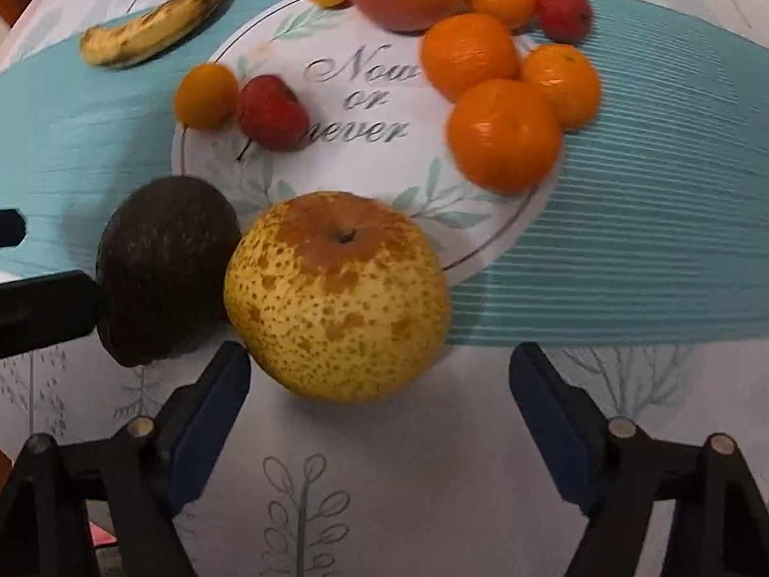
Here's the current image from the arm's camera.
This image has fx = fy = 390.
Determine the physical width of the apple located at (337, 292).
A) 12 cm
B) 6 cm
B) 6 cm
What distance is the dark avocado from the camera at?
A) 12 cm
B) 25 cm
A) 12 cm
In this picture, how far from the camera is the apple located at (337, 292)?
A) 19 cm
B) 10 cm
B) 10 cm
